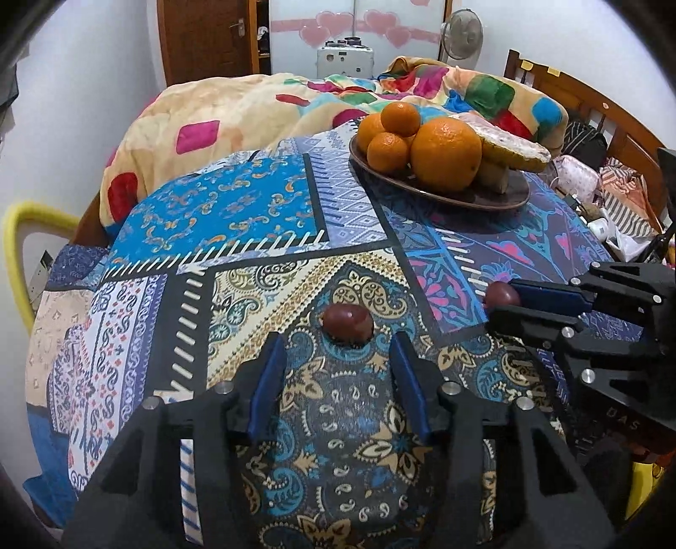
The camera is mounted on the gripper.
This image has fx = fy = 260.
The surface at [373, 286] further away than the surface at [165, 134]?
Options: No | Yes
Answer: No
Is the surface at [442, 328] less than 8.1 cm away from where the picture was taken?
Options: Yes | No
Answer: No
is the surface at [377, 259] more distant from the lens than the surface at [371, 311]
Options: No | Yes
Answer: Yes
